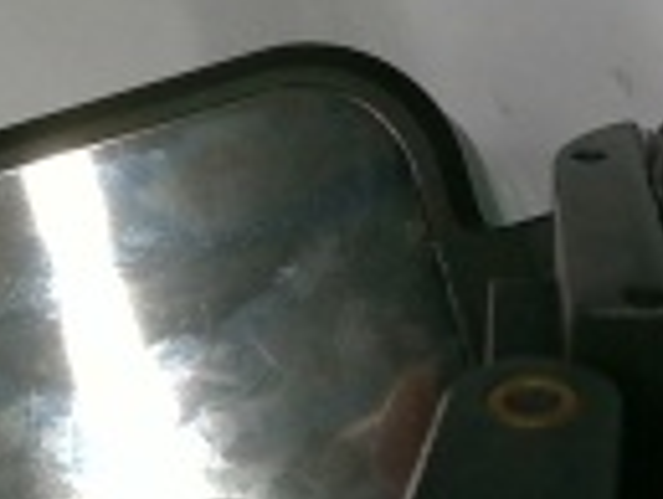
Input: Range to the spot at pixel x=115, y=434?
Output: 124 mm
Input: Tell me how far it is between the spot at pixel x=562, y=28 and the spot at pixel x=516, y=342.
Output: 125 mm
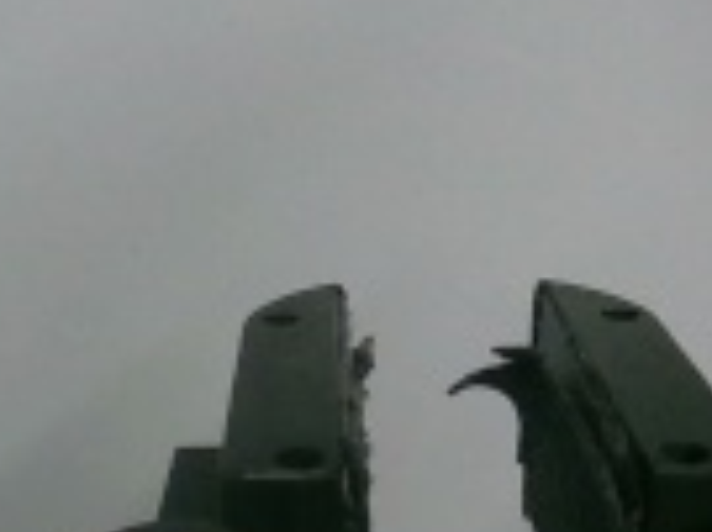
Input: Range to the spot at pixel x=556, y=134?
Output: 187 mm
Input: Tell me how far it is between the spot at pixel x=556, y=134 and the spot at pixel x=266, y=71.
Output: 47 mm
